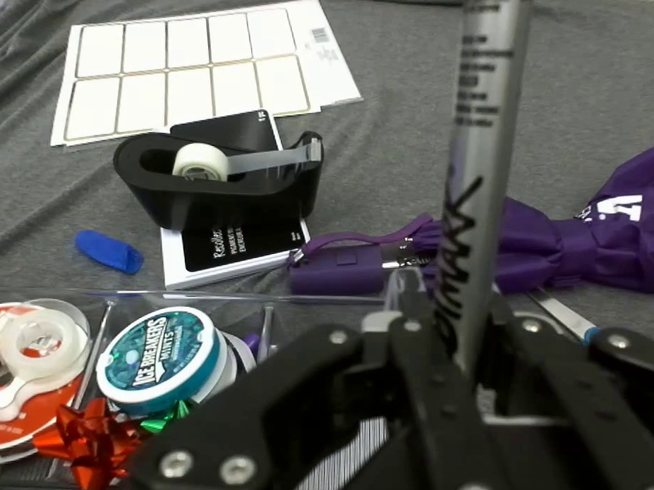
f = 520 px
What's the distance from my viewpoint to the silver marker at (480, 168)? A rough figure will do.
Estimated at 12 cm.
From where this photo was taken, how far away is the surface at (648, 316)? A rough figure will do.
Close to 40 cm.
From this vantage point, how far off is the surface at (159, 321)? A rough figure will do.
36 cm or so.
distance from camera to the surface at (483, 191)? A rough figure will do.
12 cm from the camera.
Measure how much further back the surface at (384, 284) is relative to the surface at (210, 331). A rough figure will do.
Just about 6 cm.
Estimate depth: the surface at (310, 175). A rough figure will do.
It's about 40 cm away.
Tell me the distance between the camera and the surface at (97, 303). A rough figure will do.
Looks like 42 cm.
